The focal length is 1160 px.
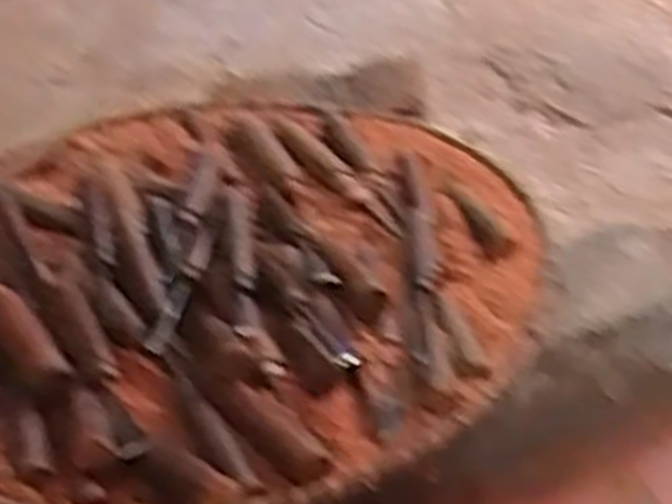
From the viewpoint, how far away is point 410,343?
0.792 meters

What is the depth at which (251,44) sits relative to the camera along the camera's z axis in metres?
1.328

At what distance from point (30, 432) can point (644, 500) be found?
425mm

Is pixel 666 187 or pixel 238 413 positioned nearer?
pixel 238 413

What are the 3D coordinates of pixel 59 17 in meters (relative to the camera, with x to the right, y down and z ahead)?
(-0.316, -0.269, 1.404)

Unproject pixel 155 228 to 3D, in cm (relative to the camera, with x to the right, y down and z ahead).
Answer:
(-13.8, -1.8, 92.3)

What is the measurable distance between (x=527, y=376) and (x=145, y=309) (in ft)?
0.895

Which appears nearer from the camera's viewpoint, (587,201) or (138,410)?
(138,410)

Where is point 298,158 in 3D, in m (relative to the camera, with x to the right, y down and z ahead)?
(-0.031, -0.080, 1.014)

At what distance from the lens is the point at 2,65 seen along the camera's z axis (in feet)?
4.373

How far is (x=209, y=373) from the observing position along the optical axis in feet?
2.600

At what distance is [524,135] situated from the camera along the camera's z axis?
1.156m

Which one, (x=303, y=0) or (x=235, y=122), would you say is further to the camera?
(x=303, y=0)

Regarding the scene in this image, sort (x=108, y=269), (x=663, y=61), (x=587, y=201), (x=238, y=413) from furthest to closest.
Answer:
(x=663, y=61) → (x=587, y=201) → (x=108, y=269) → (x=238, y=413)

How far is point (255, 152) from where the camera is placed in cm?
103.0

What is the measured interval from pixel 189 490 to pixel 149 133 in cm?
45.6

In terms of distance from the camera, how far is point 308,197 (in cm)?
97.3

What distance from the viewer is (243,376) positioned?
2.574ft

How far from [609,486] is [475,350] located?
0.153 metres

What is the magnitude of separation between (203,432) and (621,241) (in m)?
0.362

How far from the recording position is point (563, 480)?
817 millimetres

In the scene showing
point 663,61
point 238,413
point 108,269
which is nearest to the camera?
point 238,413

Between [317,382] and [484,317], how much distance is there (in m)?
0.129
